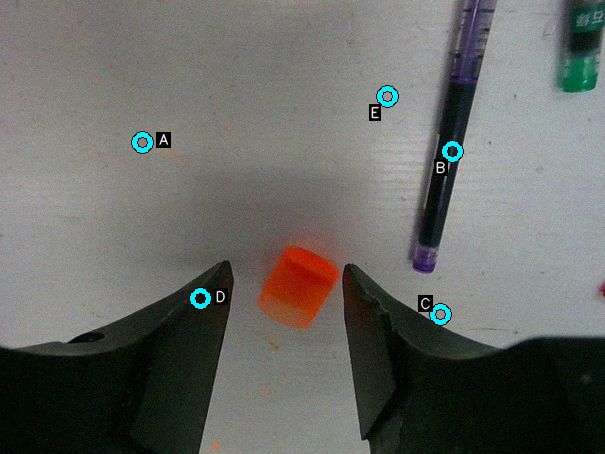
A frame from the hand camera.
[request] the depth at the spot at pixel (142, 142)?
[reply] 145mm.
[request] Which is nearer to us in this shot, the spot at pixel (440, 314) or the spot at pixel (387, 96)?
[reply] The spot at pixel (387, 96).
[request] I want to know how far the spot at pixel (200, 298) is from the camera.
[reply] 106mm.
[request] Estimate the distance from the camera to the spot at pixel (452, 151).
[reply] 136mm.
